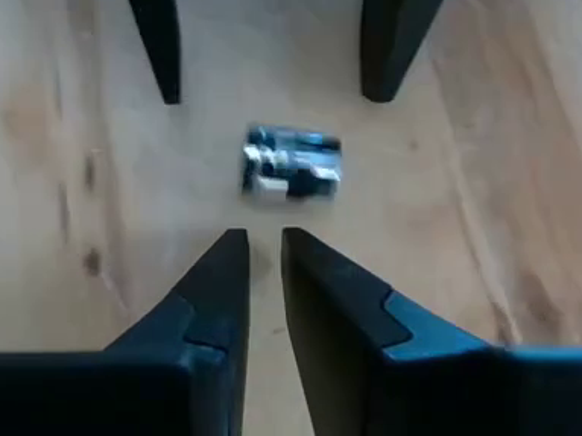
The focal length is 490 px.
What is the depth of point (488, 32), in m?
0.126
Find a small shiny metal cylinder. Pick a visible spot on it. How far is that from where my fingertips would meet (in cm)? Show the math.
Where the fingertips would meet: at (271, 250), depth: about 10.9 cm
Small shiny metal cylinder: at (292, 157), depth: about 10.9 cm
Forward = object depth - fingertip depth = 10.9 - 10.9 = 0.0 cm
Right of the fingertips: about 0.5 cm
Down from the fingertips: about -2.1 cm
Straight-line distance = sqrt(forward^2 + right^2 + down^2) = sqrt(0.0^2 + 0.5^2 + (-2.1)^2) = 2.2 cm
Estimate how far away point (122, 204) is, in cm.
11.7
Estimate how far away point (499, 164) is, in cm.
11.9
